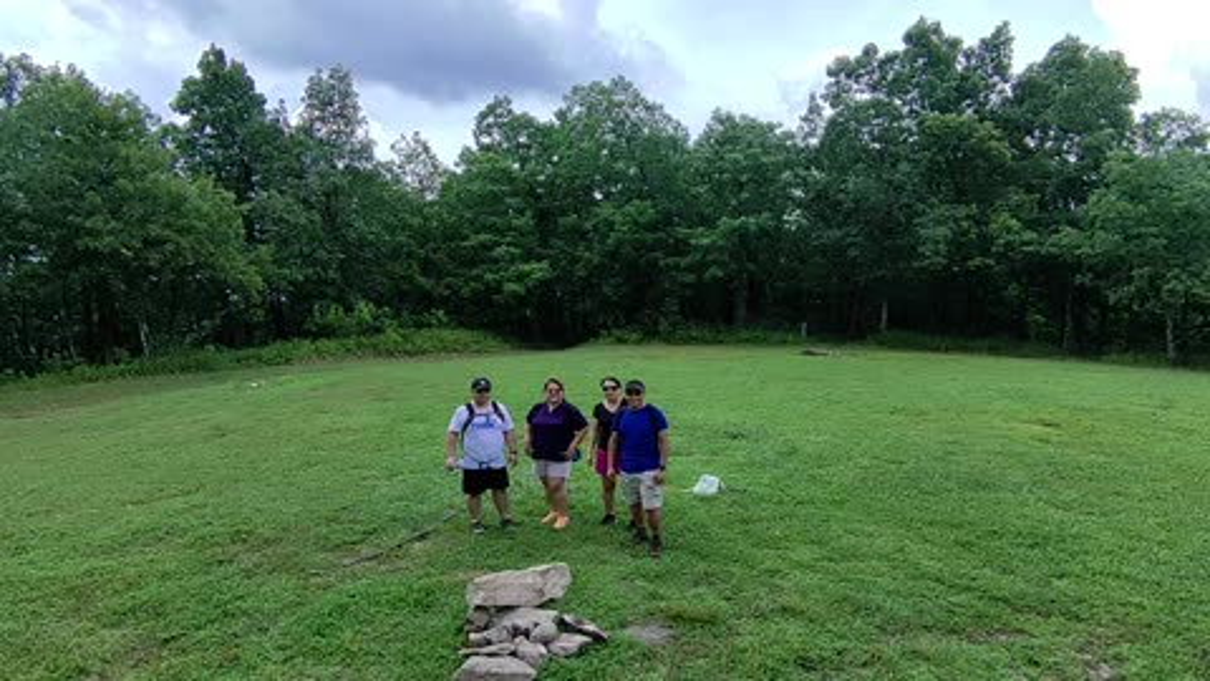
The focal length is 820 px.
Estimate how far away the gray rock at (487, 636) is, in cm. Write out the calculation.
Endpoints: (467, 640), (512, 632)
Real span ~ 30.3 cm
Apparent span = sqrt((512 - 467)**2 + (640 - 632)**2) = 46 px
Distance = focal length * real span / apparent span = 820 * 30.3 / 46 = 540.1 cm
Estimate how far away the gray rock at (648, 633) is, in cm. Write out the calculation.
Endpoints: (623, 634), (674, 634)
Real span ~ 34.6 cm
Apparent span = 674 - 623 = 51 px
Distance = focal length * real span / apparent span = 820 * 34.6 / 51 = 556.3 cm
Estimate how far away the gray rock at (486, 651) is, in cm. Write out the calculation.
Endpoints: (458, 651), (515, 649)
Real span ~ 35.3 cm
Apparent span = sqrt((515 - 458)**2 + (651 - 649)**2) = 57 px
Distance = focal length * real span / apparent span = 820 * 35.3 / 57 = 507.8 cm
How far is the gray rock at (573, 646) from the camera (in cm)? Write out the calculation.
Endpoints: (548, 648), (593, 639)
Real span ~ 29.6 cm
Apparent span = sqrt((593 - 548)**2 + (648 - 639)**2) = 46 px
Distance = focal length * real span / apparent span = 820 * 29.6 / 46 = 527.7 cm
